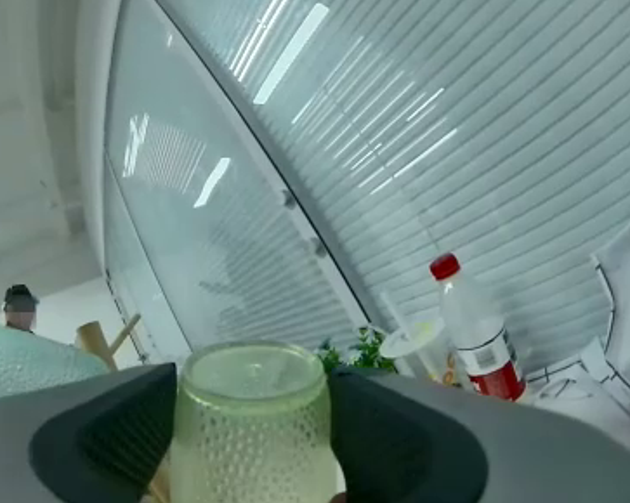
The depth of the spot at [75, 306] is 2753mm.
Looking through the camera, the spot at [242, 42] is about 444mm away.
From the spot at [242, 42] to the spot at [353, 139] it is 332mm.
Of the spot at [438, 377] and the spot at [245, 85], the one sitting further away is the spot at [245, 85].
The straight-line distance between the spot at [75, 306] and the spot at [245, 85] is 4130mm.
